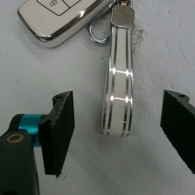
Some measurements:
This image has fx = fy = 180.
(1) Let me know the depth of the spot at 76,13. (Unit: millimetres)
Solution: 125 millimetres
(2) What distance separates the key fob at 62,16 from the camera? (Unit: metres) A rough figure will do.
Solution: 0.12 metres
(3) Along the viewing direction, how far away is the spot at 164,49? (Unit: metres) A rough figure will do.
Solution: 0.13 metres
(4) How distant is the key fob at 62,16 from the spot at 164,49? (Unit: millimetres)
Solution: 79 millimetres
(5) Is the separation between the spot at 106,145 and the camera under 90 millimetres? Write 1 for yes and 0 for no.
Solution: 0
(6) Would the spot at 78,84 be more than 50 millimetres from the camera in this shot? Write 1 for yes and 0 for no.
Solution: 1
